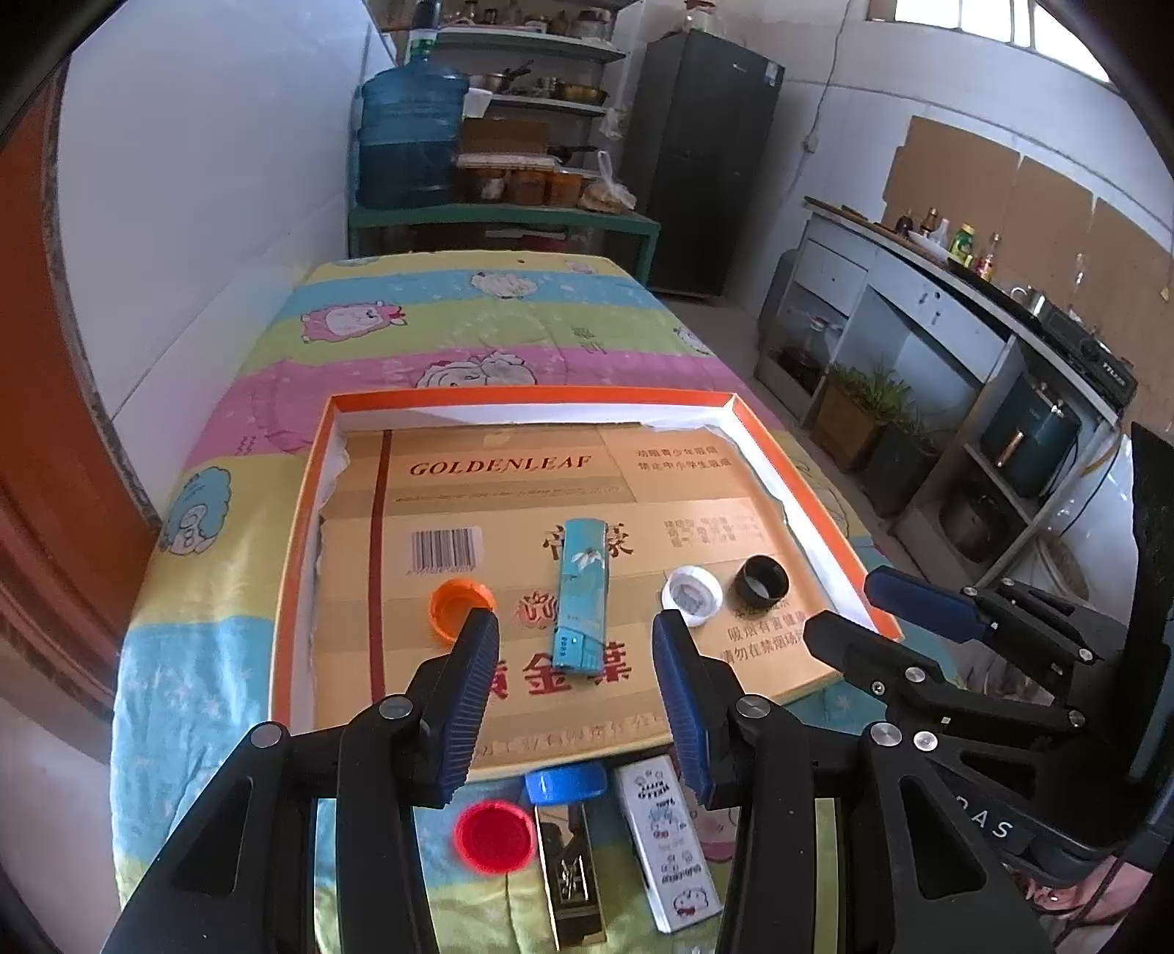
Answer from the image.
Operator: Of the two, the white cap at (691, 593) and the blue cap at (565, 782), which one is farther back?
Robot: white cap
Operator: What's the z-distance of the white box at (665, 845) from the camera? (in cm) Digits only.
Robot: 13.6
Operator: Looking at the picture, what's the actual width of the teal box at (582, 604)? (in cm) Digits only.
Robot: 2.3
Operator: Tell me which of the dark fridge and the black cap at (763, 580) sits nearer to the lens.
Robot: black cap
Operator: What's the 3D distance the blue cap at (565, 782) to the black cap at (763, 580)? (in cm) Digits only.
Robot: 15.7
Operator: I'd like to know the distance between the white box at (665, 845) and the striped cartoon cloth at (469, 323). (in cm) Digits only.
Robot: 45.1
